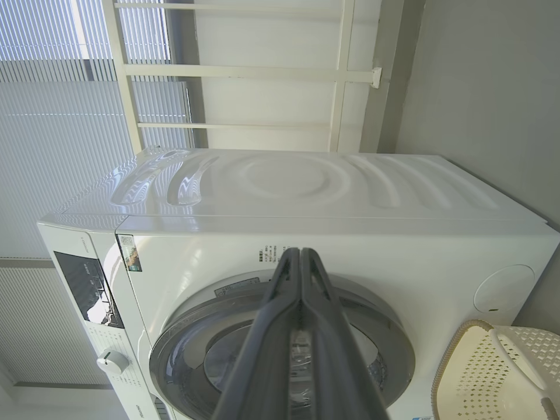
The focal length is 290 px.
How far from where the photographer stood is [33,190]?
1.098 meters

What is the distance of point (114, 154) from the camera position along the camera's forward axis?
1.068 m

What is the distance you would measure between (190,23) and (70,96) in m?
0.487

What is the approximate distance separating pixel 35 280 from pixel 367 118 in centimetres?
159.6

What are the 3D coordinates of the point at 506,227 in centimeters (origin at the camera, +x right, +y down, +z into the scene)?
(33.5, 2.7, 40.1)

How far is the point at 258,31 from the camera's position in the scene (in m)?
0.942

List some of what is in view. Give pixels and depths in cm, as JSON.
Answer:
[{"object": "dial", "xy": [112, 361], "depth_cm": 46.8}, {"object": "dark panel", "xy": [88, 289], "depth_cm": 42.2}]

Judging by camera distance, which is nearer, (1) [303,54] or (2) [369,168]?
(2) [369,168]

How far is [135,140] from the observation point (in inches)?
36.76

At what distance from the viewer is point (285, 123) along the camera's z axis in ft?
3.504

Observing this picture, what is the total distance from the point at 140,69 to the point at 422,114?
88.7 cm

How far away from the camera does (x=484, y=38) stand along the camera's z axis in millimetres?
596

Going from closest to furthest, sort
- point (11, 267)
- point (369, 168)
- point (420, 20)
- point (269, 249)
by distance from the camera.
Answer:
point (269, 249) → point (369, 168) → point (420, 20) → point (11, 267)

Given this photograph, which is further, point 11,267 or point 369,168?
point 11,267

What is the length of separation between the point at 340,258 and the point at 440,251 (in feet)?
0.475

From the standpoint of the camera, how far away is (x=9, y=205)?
1113 mm

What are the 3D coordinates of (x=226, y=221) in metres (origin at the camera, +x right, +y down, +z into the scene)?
(-0.075, 0.016, 0.402)

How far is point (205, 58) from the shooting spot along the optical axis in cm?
97.7
